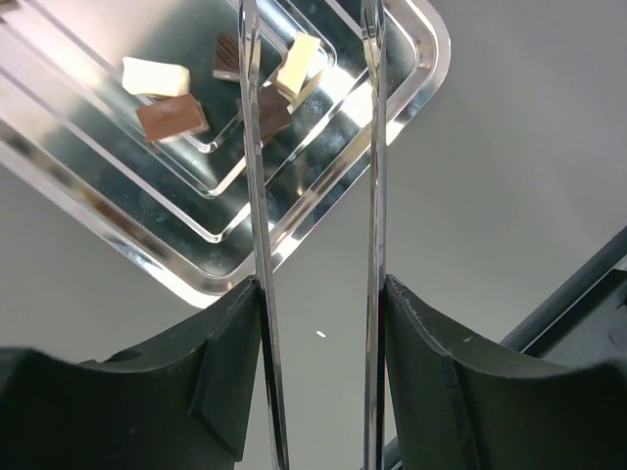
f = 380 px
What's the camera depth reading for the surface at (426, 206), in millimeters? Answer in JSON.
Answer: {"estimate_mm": 288}
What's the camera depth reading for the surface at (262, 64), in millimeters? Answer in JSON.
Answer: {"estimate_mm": 251}
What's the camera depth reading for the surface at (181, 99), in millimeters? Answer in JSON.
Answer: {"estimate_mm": 232}
